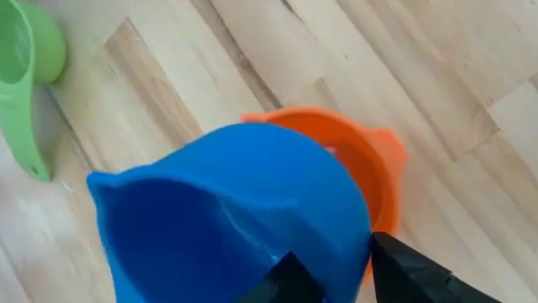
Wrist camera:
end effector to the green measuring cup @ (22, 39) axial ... 16 centimeters.
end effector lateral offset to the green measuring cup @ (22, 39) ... Left 22 centimeters.
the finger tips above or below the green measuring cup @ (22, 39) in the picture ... Below.
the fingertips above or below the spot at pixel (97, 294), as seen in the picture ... Above.
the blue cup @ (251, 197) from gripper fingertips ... 4 centimeters.
